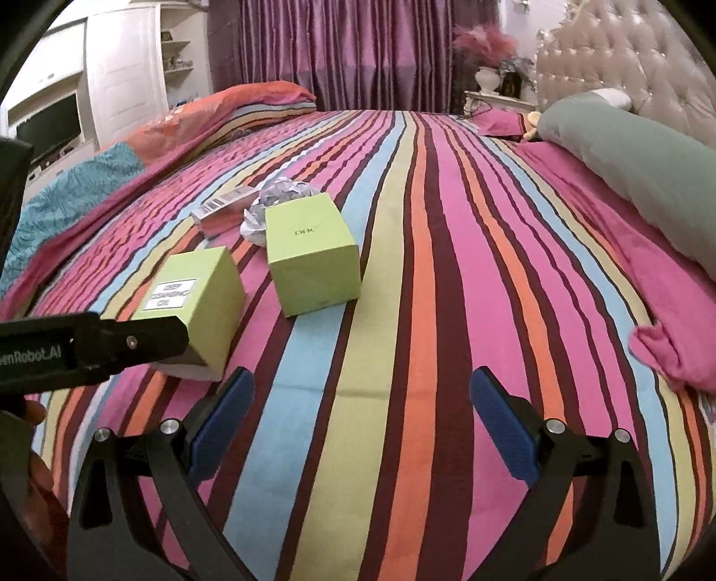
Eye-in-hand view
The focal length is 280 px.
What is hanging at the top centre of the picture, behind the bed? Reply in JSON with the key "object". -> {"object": "purple curtains"}
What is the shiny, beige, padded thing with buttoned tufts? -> A headboard
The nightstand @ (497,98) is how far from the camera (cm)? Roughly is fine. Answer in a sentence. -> From the viewpoint of this photo, the nightstand @ (497,98) is 110cm away.
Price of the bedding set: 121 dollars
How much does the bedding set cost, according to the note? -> The bedding set costs 121 dollars.
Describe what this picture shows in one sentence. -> A black gripper with blue pads is held over a bed with a colourful striped cover, on which two green boxes, a smaller box and something crumpled and silvery are lying.
